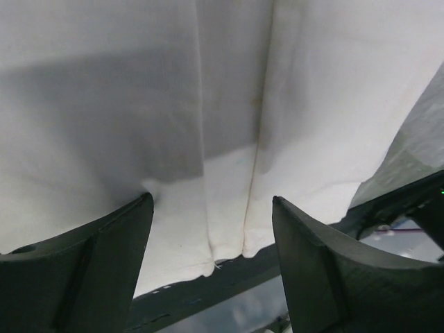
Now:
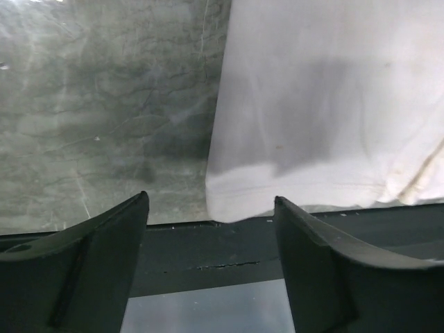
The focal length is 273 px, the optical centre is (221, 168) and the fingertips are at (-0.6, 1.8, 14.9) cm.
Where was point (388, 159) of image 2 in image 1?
[206, 242]
